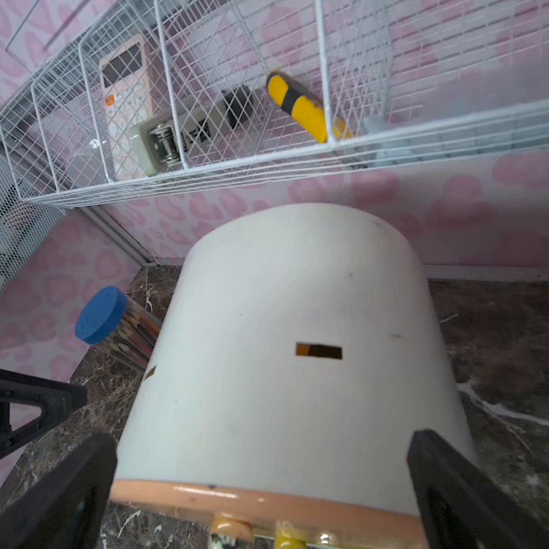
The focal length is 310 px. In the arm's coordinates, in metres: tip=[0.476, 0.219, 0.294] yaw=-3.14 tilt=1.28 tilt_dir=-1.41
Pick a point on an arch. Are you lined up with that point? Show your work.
Arch: pixel (287, 356)
Going straight down, the gripper lands at: (306, 481)
Gap right in the picture ≈ -0.002 m
Gap up in the picture ≈ 0.049 m
Picture right, in the arm's axes = (cos(yaw), sin(yaw)) = (cos(-3.14), sin(-3.14)) = (-1.000, -0.002)
Picture up, in the arm's axes = (-sin(yaw), cos(yaw)) = (0.002, -1.000)
Move = gap right × picture right + gap up × picture up = -0.002 × (-1.000, -0.002) + 0.049 × (0.002, -1.000) = (0.002, -0.049) m
Goal = tip + move = (0.476, 0.219) + (0.002, -0.049) = (0.478, 0.170) m
Length of the move = √(0.002² + (-0.049)²) = 0.049 m
Lined up (within 0.02 m)? 0.049 ≥ 0.02, so no
